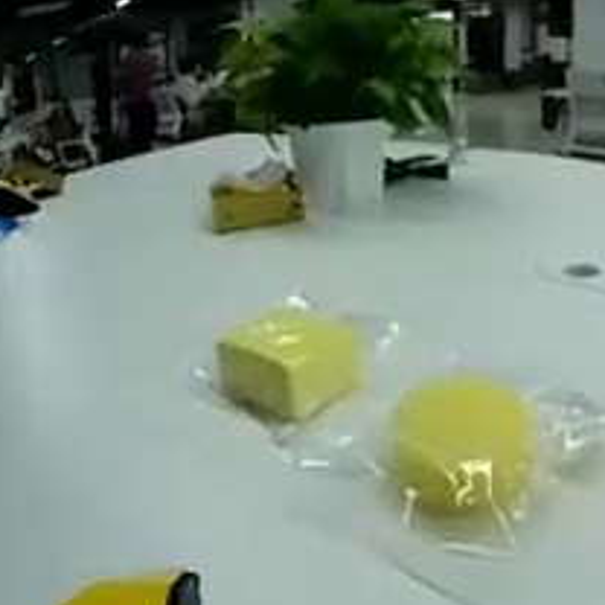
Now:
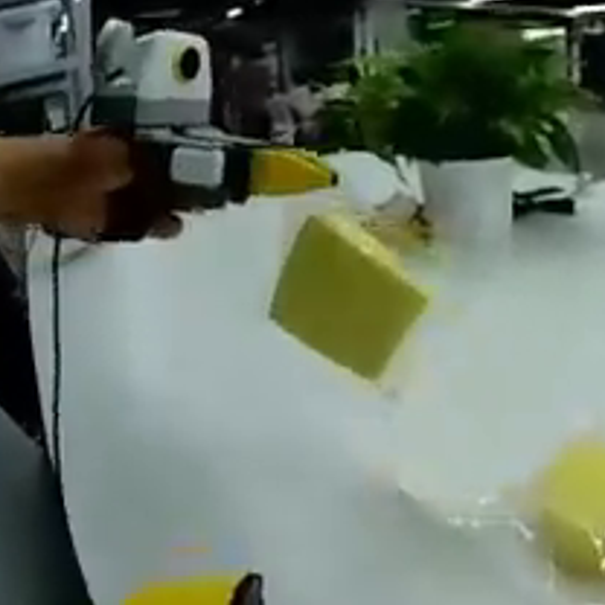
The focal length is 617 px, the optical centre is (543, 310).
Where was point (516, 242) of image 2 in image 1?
[387, 206]
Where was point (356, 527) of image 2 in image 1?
[209, 477]
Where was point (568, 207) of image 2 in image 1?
[442, 173]
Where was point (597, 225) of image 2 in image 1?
[471, 188]
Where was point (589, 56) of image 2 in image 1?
[475, 39]
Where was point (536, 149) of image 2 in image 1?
[408, 112]
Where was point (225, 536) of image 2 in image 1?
[82, 495]
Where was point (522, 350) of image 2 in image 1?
[386, 301]
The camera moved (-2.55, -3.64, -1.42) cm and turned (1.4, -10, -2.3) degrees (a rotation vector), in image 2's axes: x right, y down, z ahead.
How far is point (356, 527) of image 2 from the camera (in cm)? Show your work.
Match in image 1: (209, 477)
Lens distortion: too large to triangulate
Depth by eye: about 35.5 cm
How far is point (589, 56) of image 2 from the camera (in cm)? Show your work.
Match in image 1: (475, 39)
Lens distortion: too large to triangulate
Depth by eye: about 516.8 cm
